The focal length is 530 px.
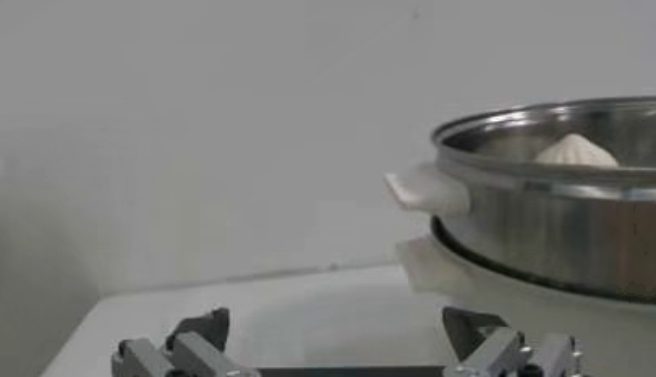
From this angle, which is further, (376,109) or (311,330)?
(376,109)

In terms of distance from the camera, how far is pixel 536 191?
29.8 centimetres

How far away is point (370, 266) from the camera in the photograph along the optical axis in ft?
2.418

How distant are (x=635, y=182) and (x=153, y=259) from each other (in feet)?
1.975

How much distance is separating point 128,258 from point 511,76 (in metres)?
0.559

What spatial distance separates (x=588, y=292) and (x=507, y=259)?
4.9 cm

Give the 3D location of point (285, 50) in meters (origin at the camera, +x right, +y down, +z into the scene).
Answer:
(-0.053, -0.170, 0.660)

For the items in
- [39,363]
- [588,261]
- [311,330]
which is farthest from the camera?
[39,363]

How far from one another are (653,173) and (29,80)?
0.664m

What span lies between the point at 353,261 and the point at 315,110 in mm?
214

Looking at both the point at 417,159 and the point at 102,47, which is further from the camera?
the point at 417,159

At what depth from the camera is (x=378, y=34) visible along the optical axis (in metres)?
0.665

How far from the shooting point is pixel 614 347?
296mm

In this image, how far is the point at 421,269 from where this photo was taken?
15.23 inches

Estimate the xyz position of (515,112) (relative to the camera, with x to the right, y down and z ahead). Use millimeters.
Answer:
(178, -72, 512)

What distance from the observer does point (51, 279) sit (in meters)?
0.710

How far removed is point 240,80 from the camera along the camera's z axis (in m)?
0.665

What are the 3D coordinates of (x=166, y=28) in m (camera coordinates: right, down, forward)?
(-0.198, -0.195, 0.642)

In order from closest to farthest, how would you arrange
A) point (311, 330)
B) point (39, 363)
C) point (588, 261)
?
point (588, 261) < point (311, 330) < point (39, 363)

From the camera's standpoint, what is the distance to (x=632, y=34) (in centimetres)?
69.1

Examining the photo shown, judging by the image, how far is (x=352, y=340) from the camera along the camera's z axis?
1.816ft

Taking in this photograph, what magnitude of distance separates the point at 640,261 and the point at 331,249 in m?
0.484

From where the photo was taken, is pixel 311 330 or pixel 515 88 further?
pixel 515 88
